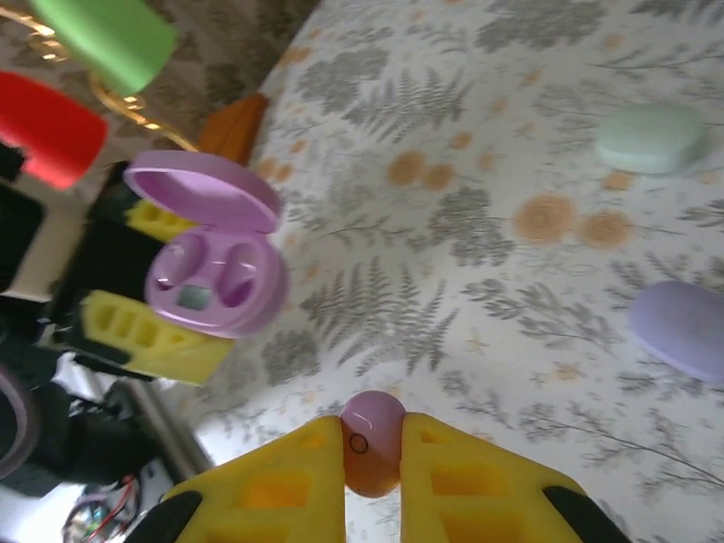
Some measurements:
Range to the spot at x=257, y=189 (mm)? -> Depth: 138 mm.
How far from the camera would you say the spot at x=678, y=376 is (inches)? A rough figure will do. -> 9 in or so.
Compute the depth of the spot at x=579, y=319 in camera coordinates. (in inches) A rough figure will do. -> Around 11 in.
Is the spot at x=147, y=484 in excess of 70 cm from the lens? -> no
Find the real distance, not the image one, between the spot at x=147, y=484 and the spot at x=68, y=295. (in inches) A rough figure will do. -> roughly 12 in
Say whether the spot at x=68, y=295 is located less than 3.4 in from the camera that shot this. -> no
